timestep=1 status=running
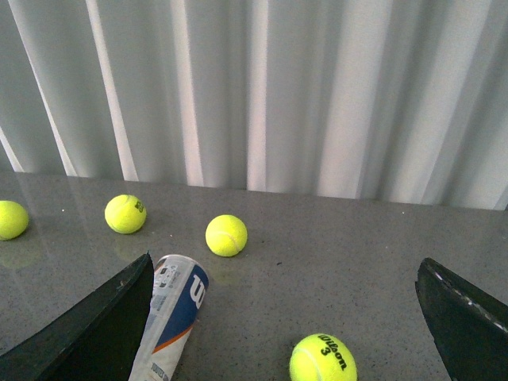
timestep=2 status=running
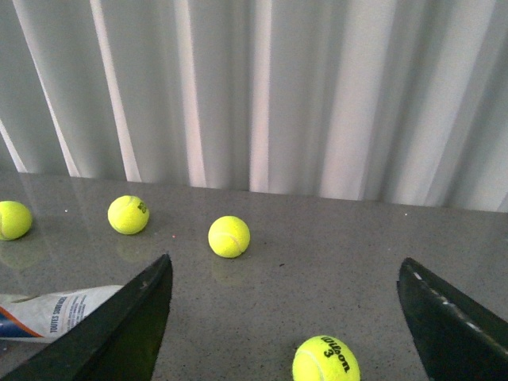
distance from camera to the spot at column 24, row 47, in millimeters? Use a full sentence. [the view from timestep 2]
Measured from the camera, the spot at column 24, row 47 is 623 millimetres away.
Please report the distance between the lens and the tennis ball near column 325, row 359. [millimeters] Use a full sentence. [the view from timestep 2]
Seen from the camera, the tennis ball near column 325, row 359 lies at a depth of 303 millimetres.
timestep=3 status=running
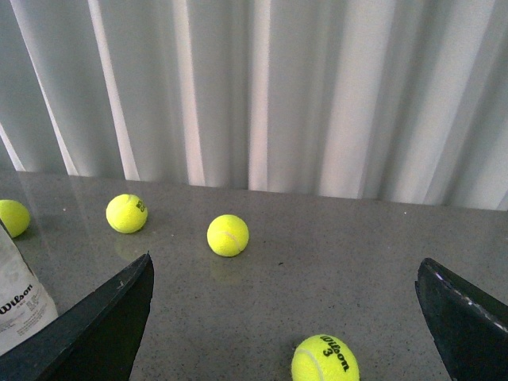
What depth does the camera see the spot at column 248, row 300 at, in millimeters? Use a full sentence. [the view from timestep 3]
Along the camera's viewing axis, the spot at column 248, row 300 is 445 millimetres out.
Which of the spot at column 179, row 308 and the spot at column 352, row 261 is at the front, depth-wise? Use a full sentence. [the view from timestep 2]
When the spot at column 179, row 308 and the spot at column 352, row 261 are compared by distance to the camera, the closer is the spot at column 179, row 308.
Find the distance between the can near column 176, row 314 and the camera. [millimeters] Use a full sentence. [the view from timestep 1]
The depth of the can near column 176, row 314 is 351 millimetres.
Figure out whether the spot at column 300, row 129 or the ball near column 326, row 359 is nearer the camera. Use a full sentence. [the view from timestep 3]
Of the ball near column 326, row 359 and the spot at column 300, row 129, the camera is closer to the ball near column 326, row 359.
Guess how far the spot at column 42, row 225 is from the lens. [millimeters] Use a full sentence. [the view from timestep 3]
Along the camera's viewing axis, the spot at column 42, row 225 is 586 millimetres out.
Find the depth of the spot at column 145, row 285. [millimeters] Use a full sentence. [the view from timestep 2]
The estimated depth of the spot at column 145, row 285 from the camera is 83 millimetres.
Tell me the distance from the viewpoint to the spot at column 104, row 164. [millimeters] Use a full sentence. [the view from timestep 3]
The camera sees the spot at column 104, row 164 at a depth of 762 millimetres.
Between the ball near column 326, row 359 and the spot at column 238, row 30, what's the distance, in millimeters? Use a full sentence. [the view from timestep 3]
The distance separating the ball near column 326, row 359 and the spot at column 238, row 30 is roughly 538 millimetres.
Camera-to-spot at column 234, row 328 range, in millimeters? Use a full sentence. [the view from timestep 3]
The spot at column 234, row 328 has a depth from the camera of 405 millimetres.
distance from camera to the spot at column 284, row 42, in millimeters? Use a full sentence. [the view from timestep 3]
The distance between the lens and the spot at column 284, row 42 is 551 millimetres.
